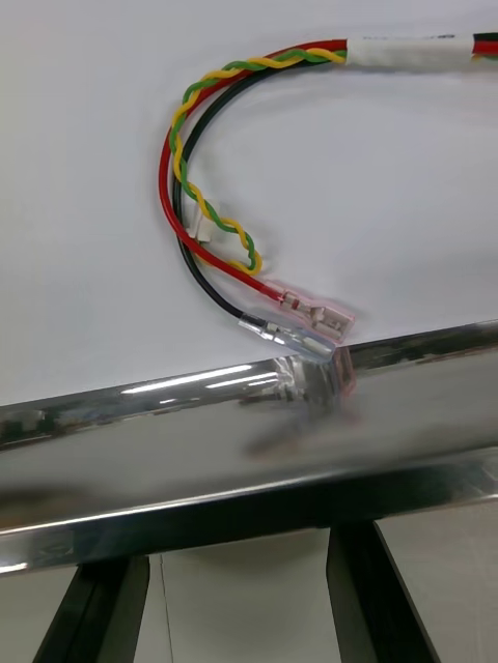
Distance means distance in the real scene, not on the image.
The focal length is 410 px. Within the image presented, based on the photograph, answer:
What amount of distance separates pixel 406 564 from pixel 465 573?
1.7 centimetres

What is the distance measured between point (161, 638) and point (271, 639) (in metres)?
0.033

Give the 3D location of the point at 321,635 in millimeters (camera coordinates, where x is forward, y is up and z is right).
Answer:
(121, -91, 24)

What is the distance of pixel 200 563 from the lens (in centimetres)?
11.8

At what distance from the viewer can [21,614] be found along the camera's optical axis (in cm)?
12.3

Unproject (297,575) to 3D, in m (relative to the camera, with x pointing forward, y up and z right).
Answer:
(0.118, -0.071, 0.017)

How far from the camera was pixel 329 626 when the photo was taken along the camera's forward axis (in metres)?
0.120

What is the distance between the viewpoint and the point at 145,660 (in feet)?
0.409

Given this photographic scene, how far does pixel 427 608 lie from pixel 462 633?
0.044ft

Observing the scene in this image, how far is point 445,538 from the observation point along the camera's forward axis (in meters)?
0.114

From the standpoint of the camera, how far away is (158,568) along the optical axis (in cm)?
11.9

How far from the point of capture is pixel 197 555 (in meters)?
0.118

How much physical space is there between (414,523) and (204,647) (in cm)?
7.4

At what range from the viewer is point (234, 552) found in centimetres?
11.7

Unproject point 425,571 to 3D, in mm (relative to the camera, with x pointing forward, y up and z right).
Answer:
(116, -69, 53)

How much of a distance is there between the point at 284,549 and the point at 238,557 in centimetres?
1.4

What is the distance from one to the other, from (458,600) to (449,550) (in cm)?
1.7

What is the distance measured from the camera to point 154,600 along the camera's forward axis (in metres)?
0.121
